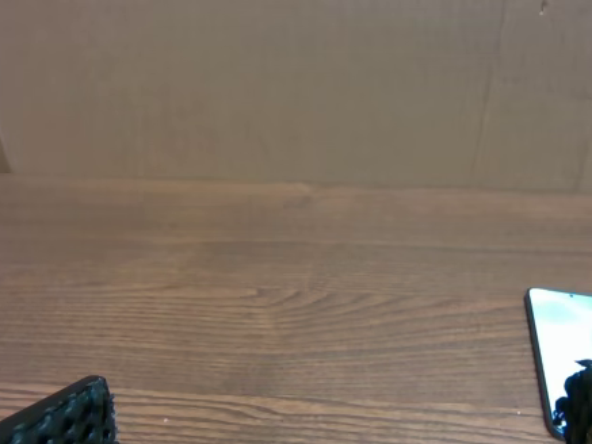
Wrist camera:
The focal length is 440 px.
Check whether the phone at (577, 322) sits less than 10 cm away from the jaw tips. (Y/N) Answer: N
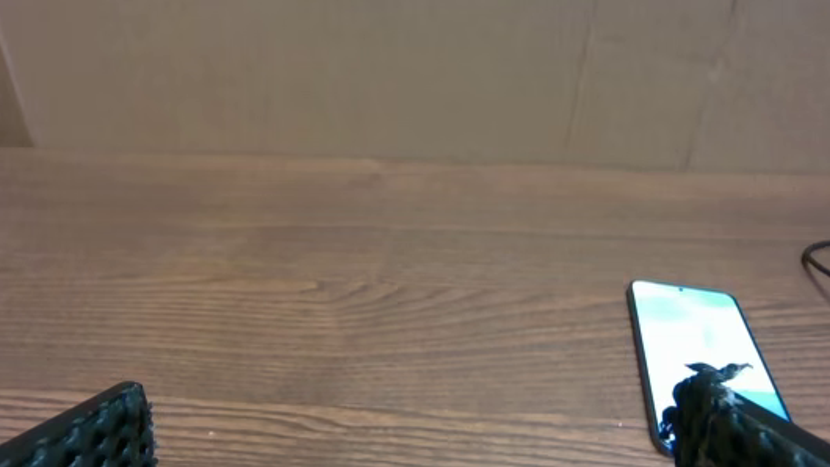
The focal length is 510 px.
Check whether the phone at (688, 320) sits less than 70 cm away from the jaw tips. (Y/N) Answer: Y
